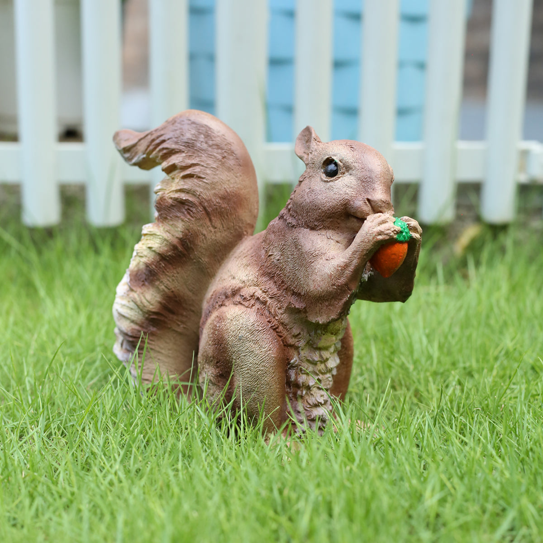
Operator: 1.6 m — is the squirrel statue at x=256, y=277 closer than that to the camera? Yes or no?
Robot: Yes
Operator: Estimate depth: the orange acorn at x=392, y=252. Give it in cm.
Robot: 101.7 cm
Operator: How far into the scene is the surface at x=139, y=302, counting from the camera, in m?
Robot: 1.141 m
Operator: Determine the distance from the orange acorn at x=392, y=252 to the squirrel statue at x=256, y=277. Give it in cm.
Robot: 14.6 cm
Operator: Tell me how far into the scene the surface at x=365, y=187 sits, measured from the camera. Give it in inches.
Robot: 40.7 in
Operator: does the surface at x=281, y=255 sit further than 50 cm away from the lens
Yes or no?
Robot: Yes
